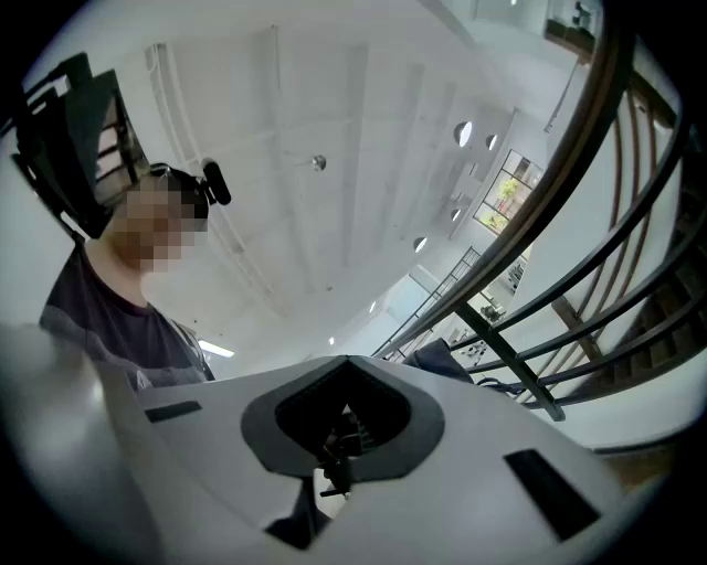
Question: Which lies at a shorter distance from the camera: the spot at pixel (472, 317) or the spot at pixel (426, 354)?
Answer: Pretty sure it's the spot at pixel (426, 354).

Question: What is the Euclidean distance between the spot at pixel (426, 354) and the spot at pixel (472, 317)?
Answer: The distance is about 61.5 cm.

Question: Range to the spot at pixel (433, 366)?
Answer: The camera is 13.8 cm from the spot at pixel (433, 366).

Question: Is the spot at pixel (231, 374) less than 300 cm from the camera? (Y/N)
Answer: N

